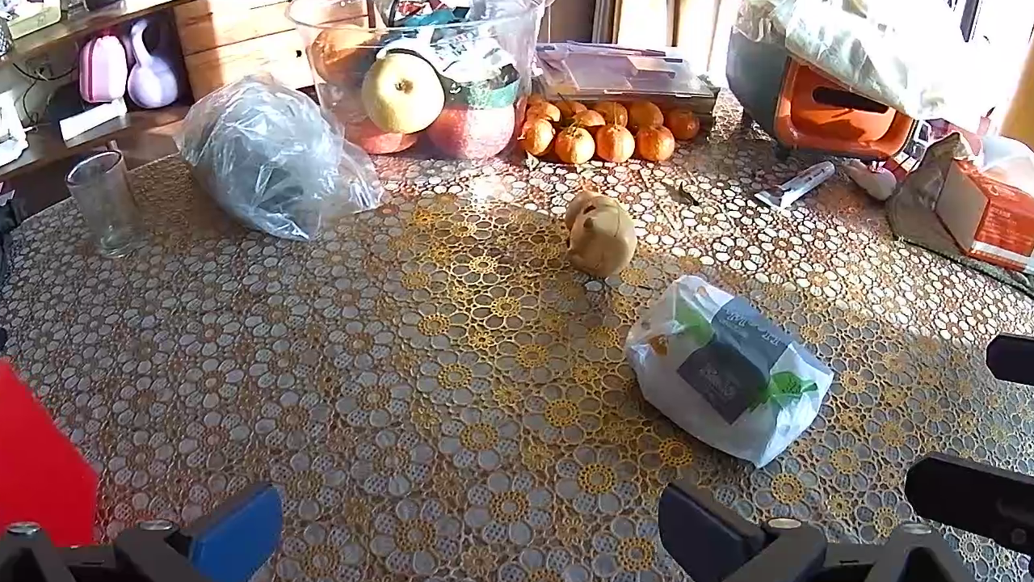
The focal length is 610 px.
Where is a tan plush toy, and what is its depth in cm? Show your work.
Pixel: (600, 228)
Endpoints: (569, 236), (634, 231)
Apparent size = sqrt((634 - 569)**2 + (236 - 231)**2) = 65 px
True size ~ 4.4 cm
Depth = focal length * true size / apparent size = 610 * 4.4 / 65 = 41.3 cm
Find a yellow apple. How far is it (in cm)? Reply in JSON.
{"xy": [403, 97], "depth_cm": 45.2}
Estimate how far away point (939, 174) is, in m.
0.47
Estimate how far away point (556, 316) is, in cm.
39.4
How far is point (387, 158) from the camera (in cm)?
54.3
